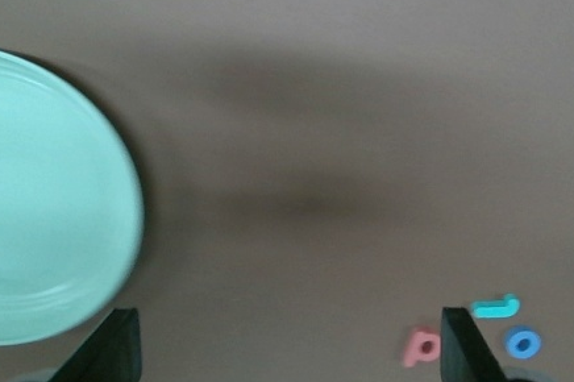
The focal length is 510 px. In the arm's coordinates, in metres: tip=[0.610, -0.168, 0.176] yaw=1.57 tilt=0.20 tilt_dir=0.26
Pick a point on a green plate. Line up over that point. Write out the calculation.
Green plate: at (5, 192)
Going straight down, the gripper lands at: (293, 142)
Offset right in the picture ~ -0.189 m
Offset up in the picture ~ -0.025 m
Picture right, in the arm's axes = (cos(yaw), sin(yaw)) = (cos(1.57), sin(1.57)) = (0.001, 1.000)
Picture up, in the arm's axes = (-sin(yaw), cos(yaw)) = (-1.000, 0.001)
Move = offset right * picture right + offset up * picture up = -0.189 * (0.001, 1.000) + (-0.025) * (-1.000, 0.001) = (0.025, -0.189) m
Target = tip + move = (0.610, -0.168) + (0.025, -0.189) = (0.635, -0.357) m
Distance to move = sqrt(0.025**2 + (-0.189)**2) = 0.191 m
Lined up before moving (within 0.02 m)? 0.191 >= 0.02, so no
